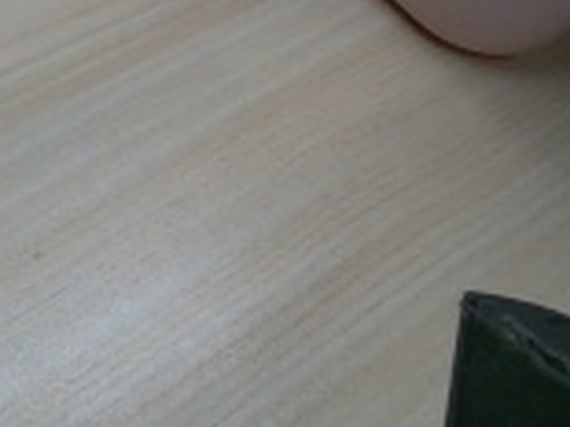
Query: From the camera, how far is the spot at (126, 285) in meters? Format: JSON
Result: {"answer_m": 0.145}
Query: Say how far the spot at (560, 200) is from the spot at (134, 263). In meters, please. Format: JSON
Result: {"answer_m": 0.090}
Query: Does the spot at (560, 200) fall at a range of less than 0.4 metres from the camera? Format: JSON
Result: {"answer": true}
Query: So which is further, the spot at (222, 93) or the spot at (134, 263)? Format: JSON
Result: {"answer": "spot at (222, 93)"}
Query: Is the spot at (564, 193) less than 0.076 metres from the camera? Format: JSON
Result: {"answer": false}
Query: So how far away from us is the spot at (218, 93) in this picture in meters? Format: JSON
Result: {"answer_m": 0.174}
